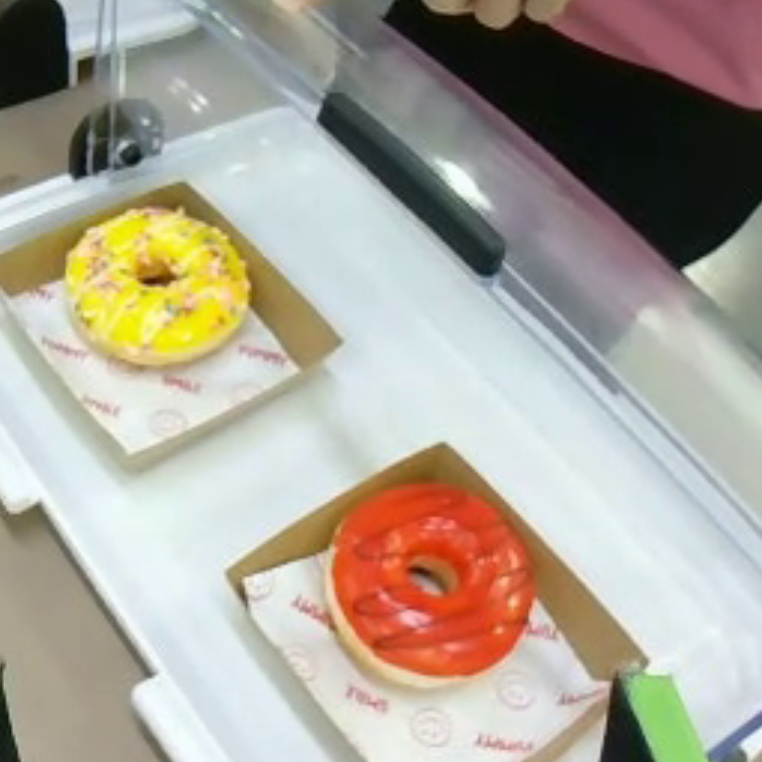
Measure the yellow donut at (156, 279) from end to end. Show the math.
Physical span ~ 9.3 cm
Edge pixels: (67, 286), (249, 286)
Span in pixels = 249 - 67 = 182 px
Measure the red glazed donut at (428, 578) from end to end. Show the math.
Physical span ~ 9.0 cm
Edge pixels: (330, 585), (533, 585)
Span in pixels = 533 - 330 = 203 px
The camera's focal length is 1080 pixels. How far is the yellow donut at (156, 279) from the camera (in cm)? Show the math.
Distance from the camera = focal length * physical span / span in pixels = 1080 * 9.3 / 182 = 55.2 cm
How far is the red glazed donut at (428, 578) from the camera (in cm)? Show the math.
Distance from the camera = focal length * physical span / span in pixels = 1080 * 9.0 / 203 = 47.9 cm
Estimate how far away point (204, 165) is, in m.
0.633
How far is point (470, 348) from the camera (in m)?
0.584
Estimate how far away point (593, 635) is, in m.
0.465
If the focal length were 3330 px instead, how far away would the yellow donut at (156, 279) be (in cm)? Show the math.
Distance from the camera = focal length * physical span / span in pixels = 3330 * 9.3 / 182 = 170.2 cm
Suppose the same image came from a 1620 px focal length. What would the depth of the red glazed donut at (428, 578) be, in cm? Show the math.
Distance from the camera = focal length * physical span / span in pixels = 1620 * 9.0 / 203 = 71.8 cm
